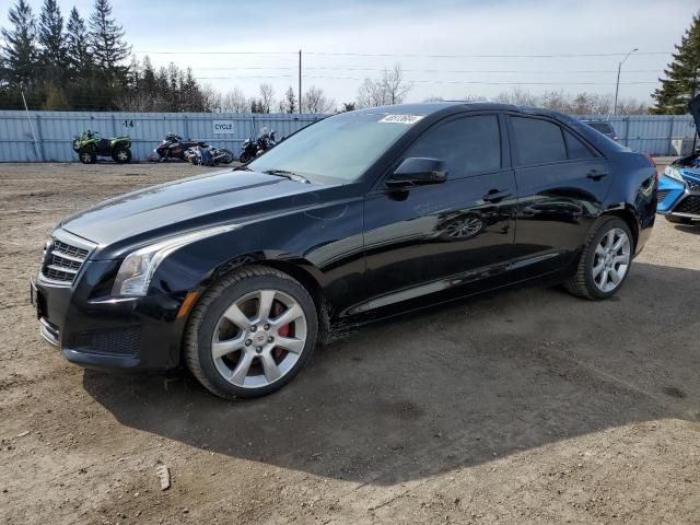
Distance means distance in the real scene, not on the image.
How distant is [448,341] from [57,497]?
253 cm

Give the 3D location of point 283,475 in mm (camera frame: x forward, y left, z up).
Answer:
(2439, 294, -945)

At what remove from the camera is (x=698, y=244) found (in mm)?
7059

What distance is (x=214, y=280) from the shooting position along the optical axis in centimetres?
283

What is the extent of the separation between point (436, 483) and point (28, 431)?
2040 mm

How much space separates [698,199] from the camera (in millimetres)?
7480

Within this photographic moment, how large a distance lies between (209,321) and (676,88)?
63871 millimetres

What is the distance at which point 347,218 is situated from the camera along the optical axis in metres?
3.21

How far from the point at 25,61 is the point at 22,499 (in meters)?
64.4

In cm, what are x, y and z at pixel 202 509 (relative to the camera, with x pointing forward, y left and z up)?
(224, 60, -100)

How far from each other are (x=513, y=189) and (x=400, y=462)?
224 centimetres

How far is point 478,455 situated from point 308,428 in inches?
33.2

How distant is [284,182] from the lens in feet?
11.7

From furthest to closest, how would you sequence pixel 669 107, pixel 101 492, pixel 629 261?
pixel 669 107
pixel 629 261
pixel 101 492

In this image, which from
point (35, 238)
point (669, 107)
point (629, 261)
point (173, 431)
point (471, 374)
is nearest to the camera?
point (173, 431)

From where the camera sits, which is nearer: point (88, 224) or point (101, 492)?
point (101, 492)

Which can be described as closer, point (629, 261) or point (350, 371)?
point (350, 371)

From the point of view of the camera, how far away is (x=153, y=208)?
3273mm

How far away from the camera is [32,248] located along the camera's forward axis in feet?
21.3

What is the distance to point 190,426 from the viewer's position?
2812 millimetres

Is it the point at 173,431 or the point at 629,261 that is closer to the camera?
the point at 173,431

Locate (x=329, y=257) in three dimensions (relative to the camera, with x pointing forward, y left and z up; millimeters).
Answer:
(3141, 116, 28)

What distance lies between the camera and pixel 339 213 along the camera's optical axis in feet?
10.5
